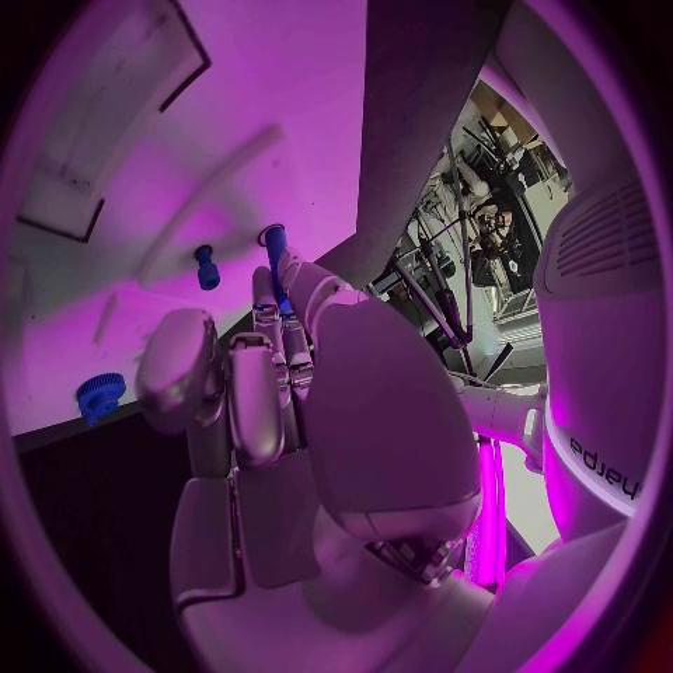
How much more remote from the camera is pixel (386, 198) than the slim blue cylindrical pin at (274, 253)? A rough figure will do.

0.08 metres

Estimate the distance between the camera and pixel (474, 391). A rough figure will do.

0.36 metres

When you look at this picture and think about how far things are from the camera, which would you say is nearer, pixel (373, 196) or pixel (204, 233)?

pixel (204, 233)

Could you tell me how far apart pixel (204, 233) and the slim blue cylindrical pin at (274, 253) really are? A rough figure will do.

0.05 metres

How far would I have to move to get from pixel (386, 234) to pixel (386, 198) in a straight line? A rough figure will do.

0.11 metres

Range to pixel (275, 181)? A rough figure will do.

0.09 metres

I'd like the distance from the camera to pixel (341, 213). A rough figure will do.

0.17 metres

In this photo, does pixel (386, 234) lie less than 0.15 metres from the point the shot was taken from? Yes or no?

no

